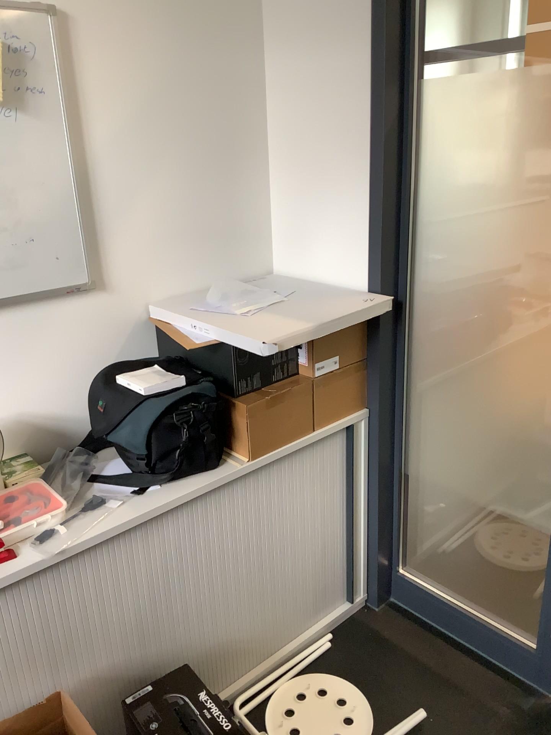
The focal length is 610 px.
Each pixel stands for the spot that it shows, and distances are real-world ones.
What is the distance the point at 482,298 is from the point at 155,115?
1.13 meters

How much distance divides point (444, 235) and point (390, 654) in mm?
1349

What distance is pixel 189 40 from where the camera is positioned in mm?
1763

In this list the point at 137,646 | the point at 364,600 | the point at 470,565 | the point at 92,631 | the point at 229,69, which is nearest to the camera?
the point at 92,631

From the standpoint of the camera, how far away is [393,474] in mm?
2070

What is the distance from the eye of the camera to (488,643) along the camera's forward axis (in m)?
1.97

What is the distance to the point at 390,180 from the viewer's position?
5.73 feet

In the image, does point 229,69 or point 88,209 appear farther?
point 229,69

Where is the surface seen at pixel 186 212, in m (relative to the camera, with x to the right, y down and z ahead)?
(-0.27, -0.45, 1.88)

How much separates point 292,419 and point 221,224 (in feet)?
2.26

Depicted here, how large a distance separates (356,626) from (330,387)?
893 mm

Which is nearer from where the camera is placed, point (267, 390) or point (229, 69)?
point (267, 390)

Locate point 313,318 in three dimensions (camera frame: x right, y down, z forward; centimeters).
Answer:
(10, -11, 164)

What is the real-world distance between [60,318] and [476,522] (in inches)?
75.6

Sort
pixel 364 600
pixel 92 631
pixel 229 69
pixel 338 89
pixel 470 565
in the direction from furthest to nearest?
pixel 470 565, pixel 364 600, pixel 229 69, pixel 338 89, pixel 92 631

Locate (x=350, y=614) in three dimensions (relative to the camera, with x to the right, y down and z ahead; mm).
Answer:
(269, 904, 2164)

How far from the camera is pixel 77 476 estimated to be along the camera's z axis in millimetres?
1578

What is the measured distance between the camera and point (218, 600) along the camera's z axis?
176cm

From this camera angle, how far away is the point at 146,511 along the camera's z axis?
1.49m

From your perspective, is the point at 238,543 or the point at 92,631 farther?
the point at 238,543

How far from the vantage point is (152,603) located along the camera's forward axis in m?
1.59

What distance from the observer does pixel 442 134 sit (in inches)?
70.2

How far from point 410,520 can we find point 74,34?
7.10ft
